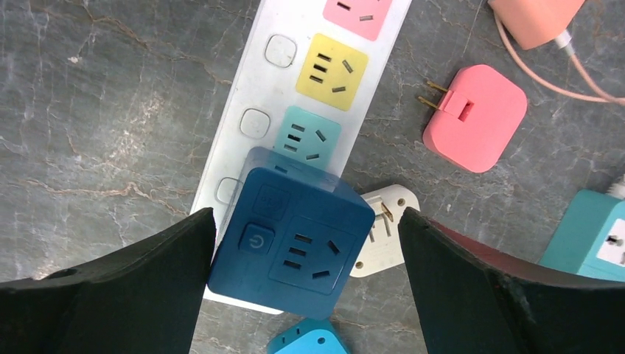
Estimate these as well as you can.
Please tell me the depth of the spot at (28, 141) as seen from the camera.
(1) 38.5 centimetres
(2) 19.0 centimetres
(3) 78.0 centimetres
2
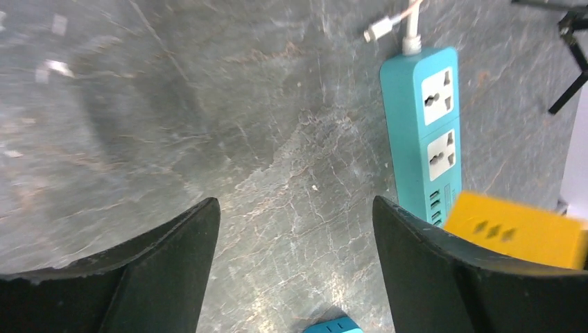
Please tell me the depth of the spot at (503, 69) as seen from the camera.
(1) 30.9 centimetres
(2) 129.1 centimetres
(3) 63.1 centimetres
1
